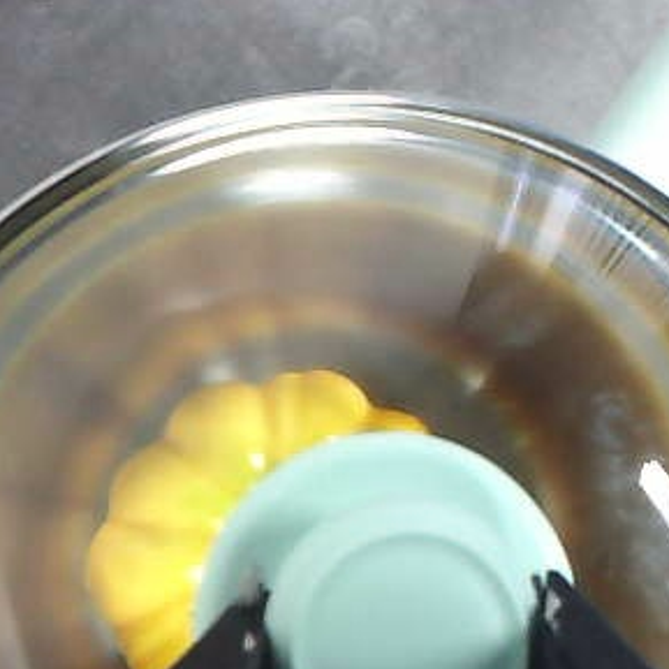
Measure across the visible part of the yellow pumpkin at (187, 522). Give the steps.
Actual span: about 5.8 cm
Edges: (97, 607), (344, 376)
Span in pixels = sqrt((344 - 97)^2 + (607 - 376)^2) = 338 px
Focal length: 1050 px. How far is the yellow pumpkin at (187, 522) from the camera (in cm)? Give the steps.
Distance from the camera = focal length * actual span / span in pixels = 1050 * 5.8 / 338 = 18.0 cm
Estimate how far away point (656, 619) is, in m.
0.172
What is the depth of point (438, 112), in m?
0.168
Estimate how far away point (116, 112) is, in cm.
32.6
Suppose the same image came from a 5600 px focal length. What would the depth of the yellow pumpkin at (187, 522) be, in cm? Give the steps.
Distance from the camera = focal length * actual span / span in pixels = 5600 * 5.8 / 338 = 96.1 cm
